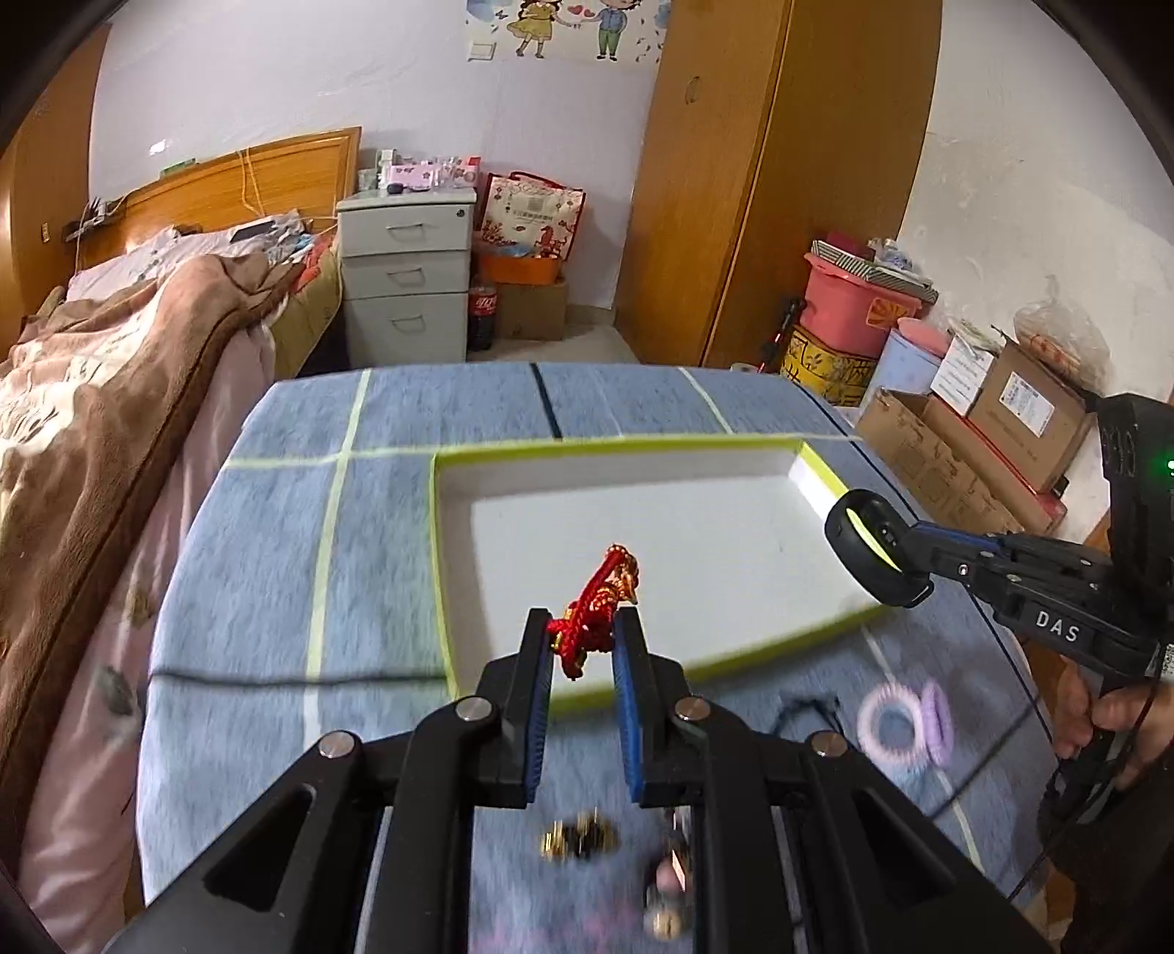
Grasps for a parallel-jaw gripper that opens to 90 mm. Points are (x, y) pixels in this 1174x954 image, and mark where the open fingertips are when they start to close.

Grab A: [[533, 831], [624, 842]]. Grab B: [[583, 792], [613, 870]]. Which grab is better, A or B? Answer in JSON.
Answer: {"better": "B", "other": "slips"}

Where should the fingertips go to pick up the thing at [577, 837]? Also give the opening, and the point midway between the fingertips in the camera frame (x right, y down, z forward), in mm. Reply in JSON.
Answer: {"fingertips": [[563, 798], [595, 875]], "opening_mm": 36, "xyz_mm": [0, 131, 143]}

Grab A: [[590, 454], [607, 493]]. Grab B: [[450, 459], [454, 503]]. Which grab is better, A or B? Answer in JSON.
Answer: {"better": "A", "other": "off_balance"}

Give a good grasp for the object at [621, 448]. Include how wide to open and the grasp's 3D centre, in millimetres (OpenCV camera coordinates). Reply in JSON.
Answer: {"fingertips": [[409, 546], [463, 537]], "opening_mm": 30, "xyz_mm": [-77, 20, 234]}

